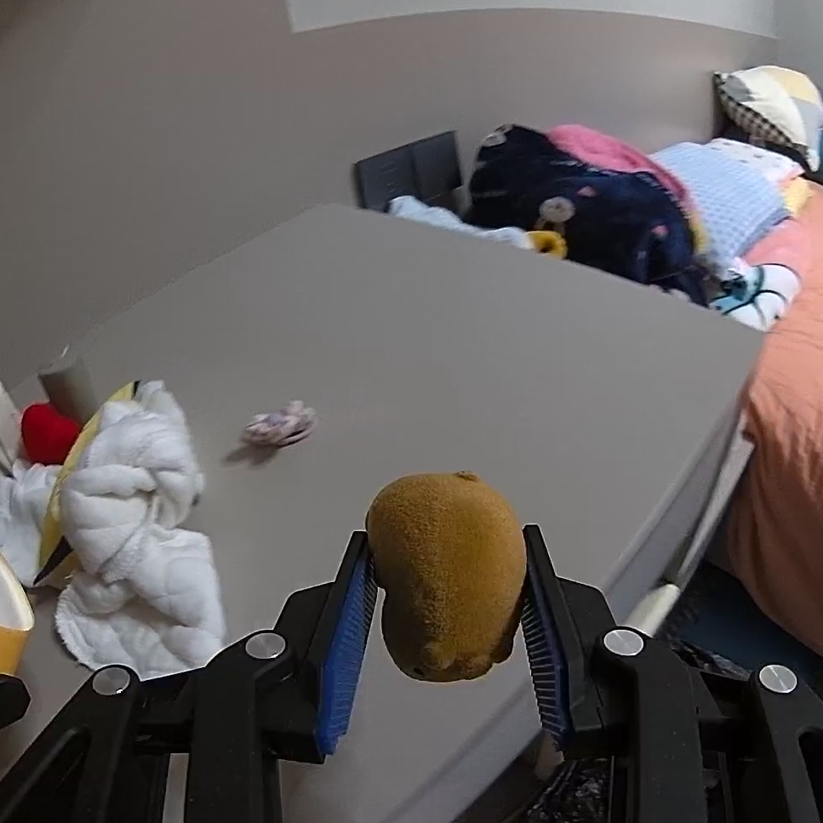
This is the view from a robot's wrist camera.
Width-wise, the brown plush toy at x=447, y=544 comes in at 3 centimetres.
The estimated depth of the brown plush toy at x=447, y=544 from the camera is 10 centimetres.
